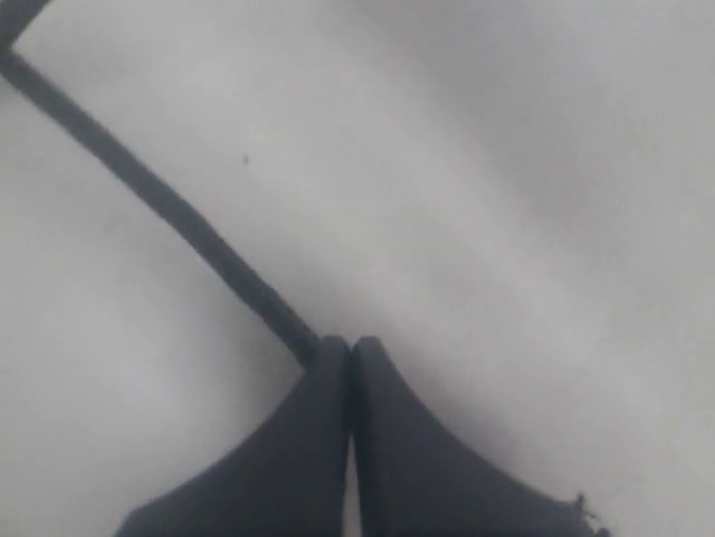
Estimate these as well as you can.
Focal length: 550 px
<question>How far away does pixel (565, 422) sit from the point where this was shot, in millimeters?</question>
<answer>127 mm</answer>
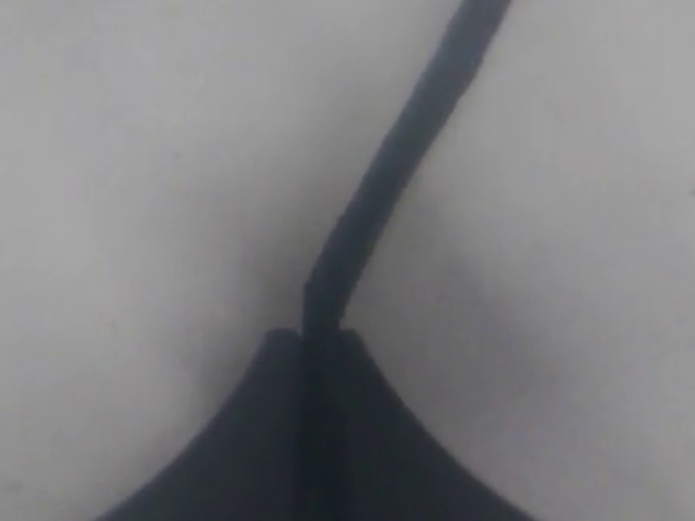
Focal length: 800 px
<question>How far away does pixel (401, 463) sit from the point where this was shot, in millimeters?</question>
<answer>81 mm</answer>
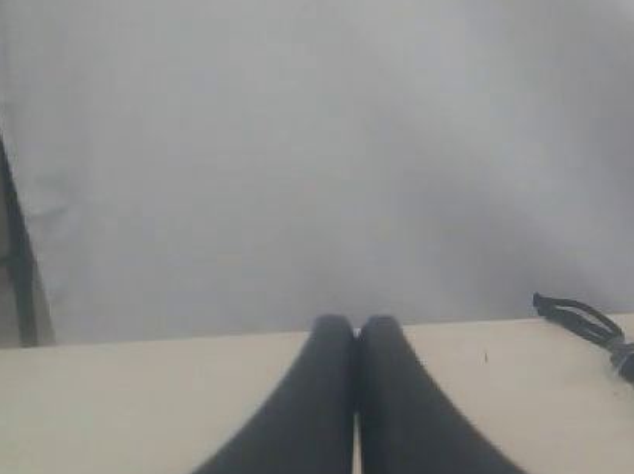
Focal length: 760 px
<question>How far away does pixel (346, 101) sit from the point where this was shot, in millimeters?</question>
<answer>786 mm</answer>
